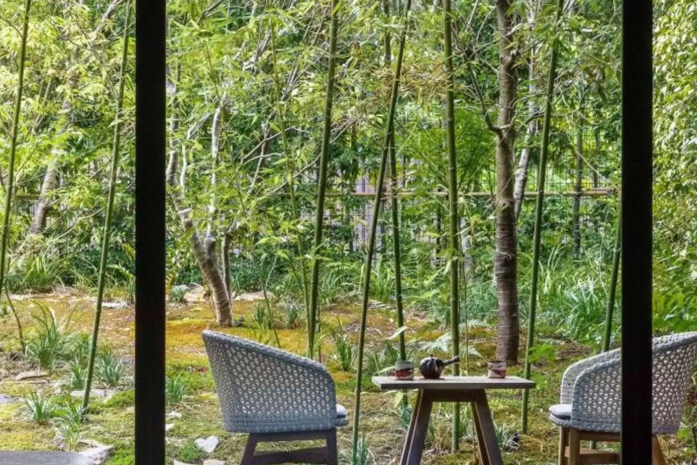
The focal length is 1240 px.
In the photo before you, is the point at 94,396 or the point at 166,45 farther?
the point at 94,396

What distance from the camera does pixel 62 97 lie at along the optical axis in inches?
229

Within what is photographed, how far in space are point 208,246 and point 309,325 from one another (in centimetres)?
59

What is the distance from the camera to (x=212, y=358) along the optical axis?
528 cm

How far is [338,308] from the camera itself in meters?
5.78

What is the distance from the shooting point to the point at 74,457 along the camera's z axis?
4.80m

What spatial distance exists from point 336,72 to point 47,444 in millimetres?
2201

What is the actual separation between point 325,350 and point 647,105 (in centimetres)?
182

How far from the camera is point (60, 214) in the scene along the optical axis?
5829 mm

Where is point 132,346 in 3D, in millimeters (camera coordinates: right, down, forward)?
(-1068, 563, 6119)

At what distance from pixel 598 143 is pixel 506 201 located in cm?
49

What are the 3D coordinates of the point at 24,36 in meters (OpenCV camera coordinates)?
(-1.54, -0.93, 5.77)

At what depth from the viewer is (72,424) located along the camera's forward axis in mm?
5884

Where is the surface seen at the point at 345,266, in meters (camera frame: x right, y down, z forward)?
(-0.01, 0.16, 5.75)

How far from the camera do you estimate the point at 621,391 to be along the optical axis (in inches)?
206

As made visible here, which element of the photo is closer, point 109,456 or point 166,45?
point 166,45

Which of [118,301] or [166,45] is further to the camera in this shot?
[118,301]

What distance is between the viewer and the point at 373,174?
5678 millimetres

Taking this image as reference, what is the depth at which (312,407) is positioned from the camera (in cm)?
526

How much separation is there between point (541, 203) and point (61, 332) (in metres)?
2.35

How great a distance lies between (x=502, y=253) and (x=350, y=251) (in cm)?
69
